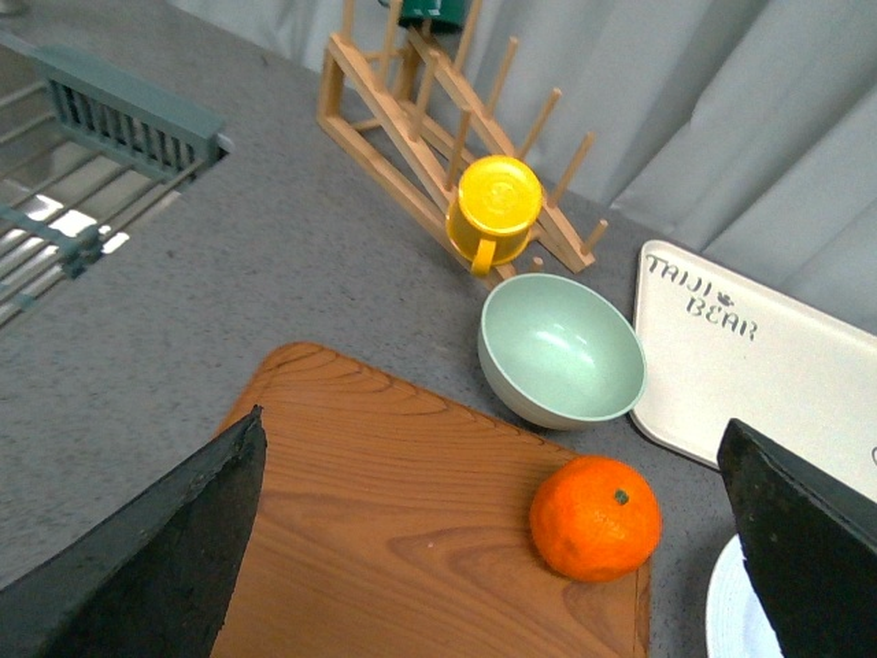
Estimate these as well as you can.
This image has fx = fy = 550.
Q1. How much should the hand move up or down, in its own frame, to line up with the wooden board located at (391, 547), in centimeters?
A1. Down by 20.8 centimeters

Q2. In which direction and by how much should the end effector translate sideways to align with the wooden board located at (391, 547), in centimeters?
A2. Left by 3.8 centimeters

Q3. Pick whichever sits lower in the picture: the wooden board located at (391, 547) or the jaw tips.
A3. The wooden board located at (391, 547)

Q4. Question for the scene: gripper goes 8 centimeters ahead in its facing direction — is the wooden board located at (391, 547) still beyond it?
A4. Yes

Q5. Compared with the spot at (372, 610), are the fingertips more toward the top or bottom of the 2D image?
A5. Top

